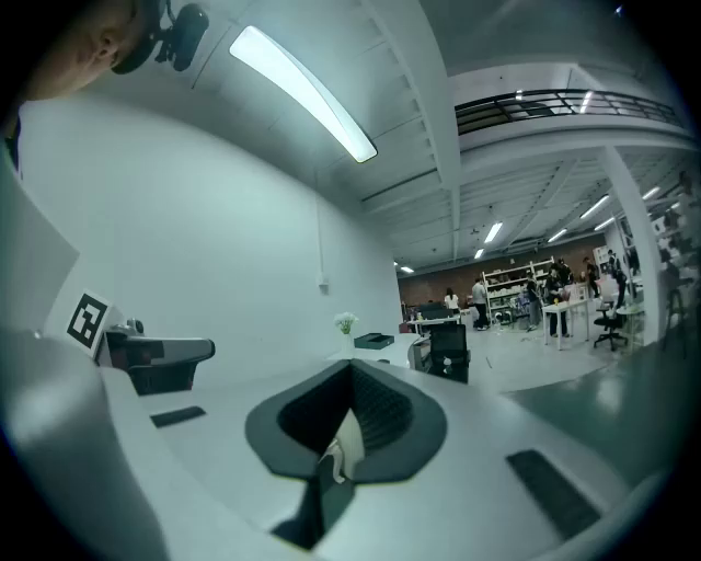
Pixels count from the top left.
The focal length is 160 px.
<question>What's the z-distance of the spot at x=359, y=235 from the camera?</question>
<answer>~1.99 meters</answer>
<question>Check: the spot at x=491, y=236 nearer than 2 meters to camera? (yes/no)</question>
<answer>No</answer>
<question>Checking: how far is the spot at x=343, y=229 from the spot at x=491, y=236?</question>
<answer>~3.43 meters</answer>
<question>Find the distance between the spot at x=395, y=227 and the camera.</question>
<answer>~3.23 meters</answer>
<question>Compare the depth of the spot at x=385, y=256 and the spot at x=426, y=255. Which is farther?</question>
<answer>The spot at x=426, y=255</answer>
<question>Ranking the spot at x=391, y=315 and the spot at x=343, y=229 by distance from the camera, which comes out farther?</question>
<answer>The spot at x=391, y=315</answer>
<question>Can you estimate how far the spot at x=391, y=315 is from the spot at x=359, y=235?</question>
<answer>~1.25 meters</answer>
